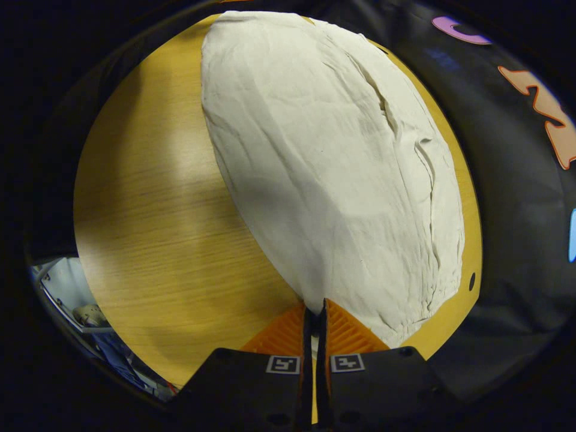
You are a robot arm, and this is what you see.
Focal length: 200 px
- Need depth of the surface at (354, 122) from the camera.
- 0.18 m
- Find the depth of the surface at (235, 248).
- 0.13 m
- Please identify which of the surface at (383, 269) and the surface at (393, 132) is nearest the camera.
- the surface at (383, 269)
- i need the depth for the surface at (381, 142)
- 0.19 m
